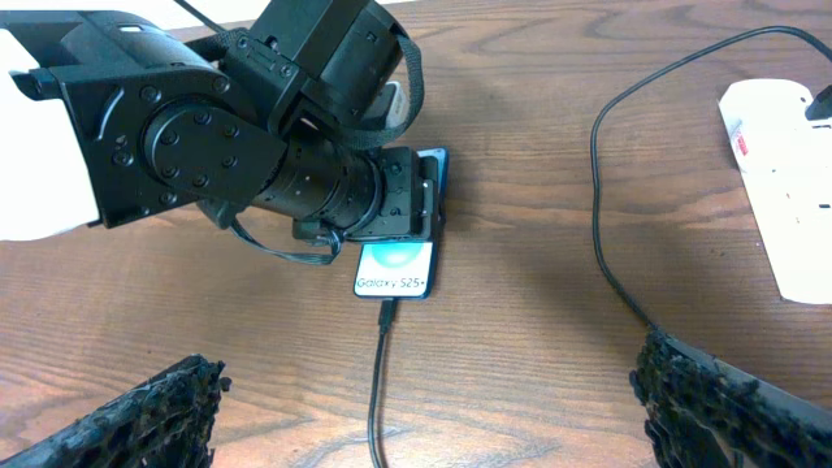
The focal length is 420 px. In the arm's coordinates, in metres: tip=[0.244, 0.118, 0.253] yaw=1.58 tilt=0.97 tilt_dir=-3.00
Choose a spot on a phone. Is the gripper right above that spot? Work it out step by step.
Phone: at (397, 264)
Where the gripper would land: (477, 451)
Error right in the image ~ -0.062 m
Error up in the image ~ 0.152 m
Image right, in the arm's axes = (cos(yaw), sin(yaw)) = (cos(1.58), sin(1.58)) = (-0.009, 1.000)
Image up, in the arm's axes = (-sin(yaw), cos(yaw)) = (-1.000, -0.009)
Move = error right * image right + error up * image up = -0.062 * (-0.009, 1.000) + 0.152 * (-1.000, -0.009) = (-0.151, -0.063) m
Goal = tip + move = (0.244, 0.118) + (-0.151, -0.063) = (0.093, 0.055) m
Distance to move = sqrt((-0.151)**2 + (-0.063)**2) = 0.164 m
Lined up (within 0.02 m)? 0.164 >= 0.02, so no
